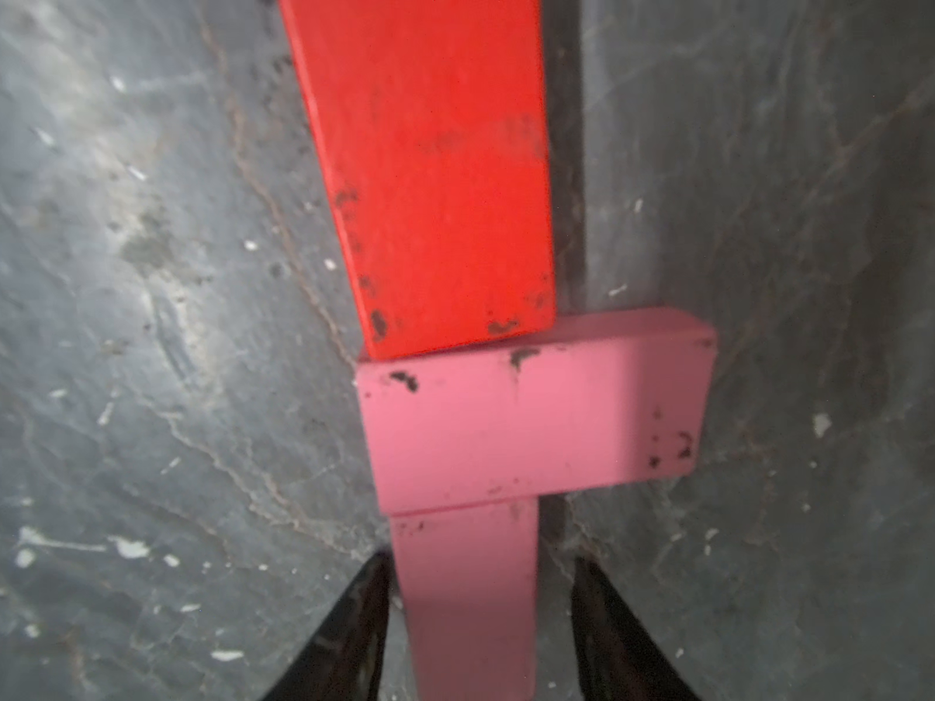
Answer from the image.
- sideways move to the red block seen at (422, 86): 1 centimetre to the left
- viewer distance to the red block seen at (422, 86): 5 centimetres
- alignment offset from the gripper's centerline to the pink block seen at (466, 553): 0 centimetres to the left / 2 centimetres up
